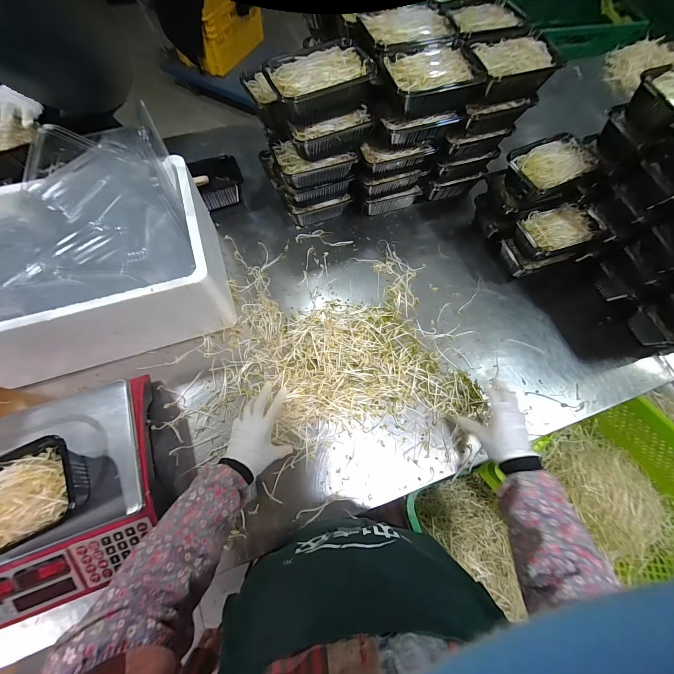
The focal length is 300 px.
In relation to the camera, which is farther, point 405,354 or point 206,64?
point 206,64

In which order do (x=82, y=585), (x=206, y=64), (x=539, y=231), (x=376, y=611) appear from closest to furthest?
(x=376, y=611)
(x=82, y=585)
(x=539, y=231)
(x=206, y=64)

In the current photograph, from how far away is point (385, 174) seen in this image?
697 millimetres

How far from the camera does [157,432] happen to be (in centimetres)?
60.4

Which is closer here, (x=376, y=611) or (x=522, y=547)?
(x=376, y=611)

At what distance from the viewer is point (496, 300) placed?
72.9cm

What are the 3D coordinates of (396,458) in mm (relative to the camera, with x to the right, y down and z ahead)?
(119, 242, 595)

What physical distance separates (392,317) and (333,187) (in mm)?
340

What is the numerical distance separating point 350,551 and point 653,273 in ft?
2.630

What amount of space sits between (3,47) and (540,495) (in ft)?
4.991

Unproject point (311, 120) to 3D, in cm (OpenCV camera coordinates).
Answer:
(-4.7, -39.6, 54.8)

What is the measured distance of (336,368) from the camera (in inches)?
25.09

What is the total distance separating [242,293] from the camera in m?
0.720

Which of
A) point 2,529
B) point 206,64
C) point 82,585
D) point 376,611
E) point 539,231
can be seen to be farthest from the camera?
point 206,64

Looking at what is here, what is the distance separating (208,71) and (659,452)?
9.971 feet

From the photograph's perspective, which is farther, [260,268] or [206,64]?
[206,64]

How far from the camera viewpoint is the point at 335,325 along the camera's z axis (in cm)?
67.3

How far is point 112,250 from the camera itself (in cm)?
47.9

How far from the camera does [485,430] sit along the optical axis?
19.30 inches

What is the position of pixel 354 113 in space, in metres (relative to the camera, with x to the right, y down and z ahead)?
(0.035, -0.438, 0.587)

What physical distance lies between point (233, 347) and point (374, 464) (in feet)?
1.270

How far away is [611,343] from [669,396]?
2.686ft

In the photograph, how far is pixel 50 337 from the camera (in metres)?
0.549
